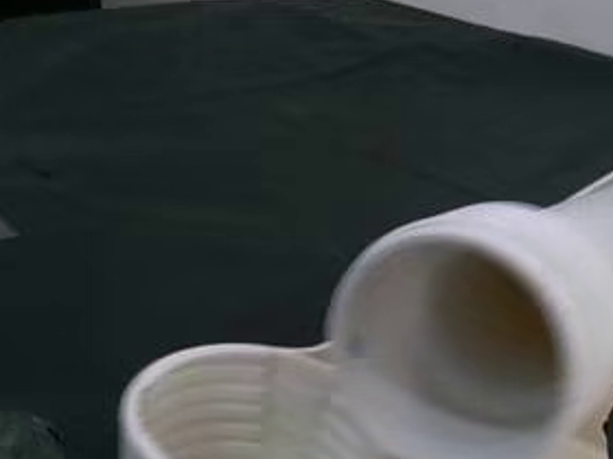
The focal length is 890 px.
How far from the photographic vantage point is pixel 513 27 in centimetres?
86.0

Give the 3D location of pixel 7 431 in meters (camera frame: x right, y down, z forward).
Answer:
(-0.030, 0.020, 0.087)

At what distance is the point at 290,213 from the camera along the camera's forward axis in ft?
1.358

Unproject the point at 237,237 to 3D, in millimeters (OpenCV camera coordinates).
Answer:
(-30, 4, 377)

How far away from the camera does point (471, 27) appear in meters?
0.858

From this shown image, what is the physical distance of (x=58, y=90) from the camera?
0.515m

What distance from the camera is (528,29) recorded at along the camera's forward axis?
33.70 inches

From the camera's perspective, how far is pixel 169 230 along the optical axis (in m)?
0.373

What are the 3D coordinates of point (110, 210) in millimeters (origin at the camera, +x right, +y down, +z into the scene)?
(-85, -7, 381)

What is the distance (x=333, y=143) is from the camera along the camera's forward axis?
52.9 centimetres

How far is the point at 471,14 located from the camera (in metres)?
0.870

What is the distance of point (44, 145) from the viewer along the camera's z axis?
437 mm
